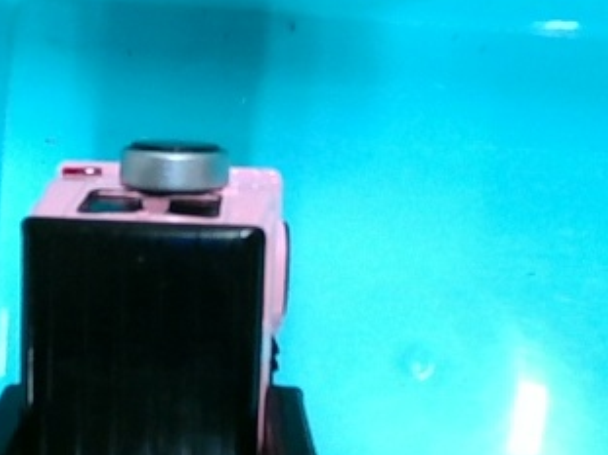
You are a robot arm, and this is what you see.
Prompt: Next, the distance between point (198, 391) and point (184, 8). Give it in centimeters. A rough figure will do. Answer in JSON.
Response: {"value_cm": 15}

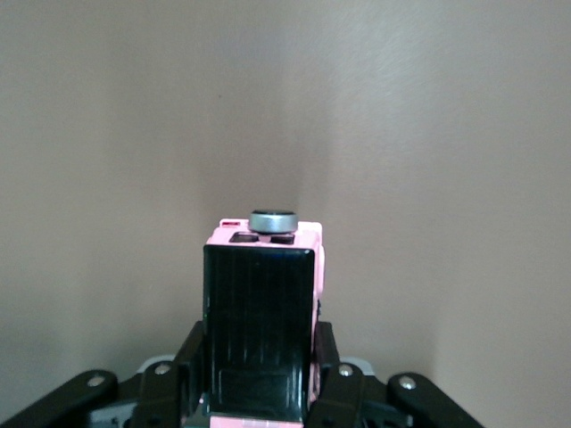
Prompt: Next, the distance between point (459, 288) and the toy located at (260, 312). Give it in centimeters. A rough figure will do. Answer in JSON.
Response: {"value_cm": 14}

